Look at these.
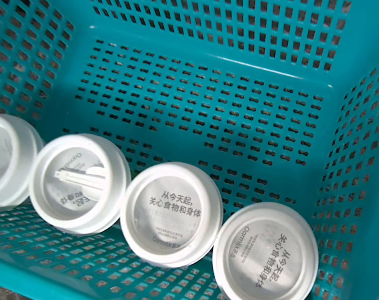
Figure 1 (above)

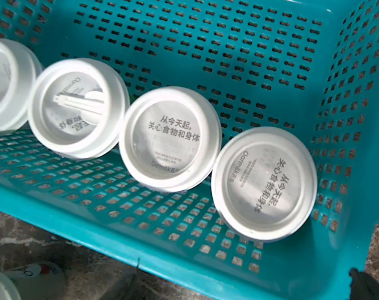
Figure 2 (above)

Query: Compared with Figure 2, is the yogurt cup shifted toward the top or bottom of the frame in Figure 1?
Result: bottom
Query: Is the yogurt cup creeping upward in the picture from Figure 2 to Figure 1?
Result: no
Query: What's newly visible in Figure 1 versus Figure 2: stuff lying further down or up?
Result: up
